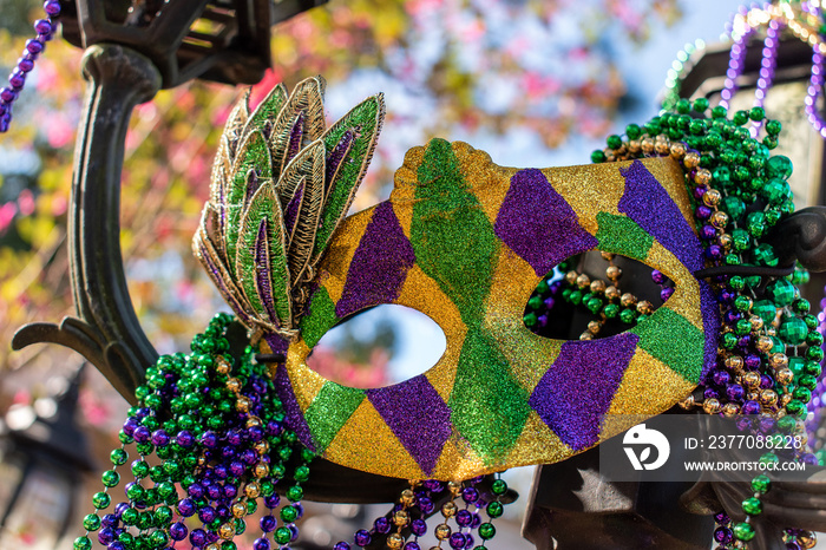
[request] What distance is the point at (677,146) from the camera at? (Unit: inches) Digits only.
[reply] 18.6
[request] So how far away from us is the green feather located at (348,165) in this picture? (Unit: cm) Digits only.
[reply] 46.4
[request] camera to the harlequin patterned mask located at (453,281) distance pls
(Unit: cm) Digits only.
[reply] 45.7
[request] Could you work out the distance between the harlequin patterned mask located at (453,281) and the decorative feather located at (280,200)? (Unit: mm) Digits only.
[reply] 76
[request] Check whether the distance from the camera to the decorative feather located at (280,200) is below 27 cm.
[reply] no
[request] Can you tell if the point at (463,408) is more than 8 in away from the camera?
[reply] yes
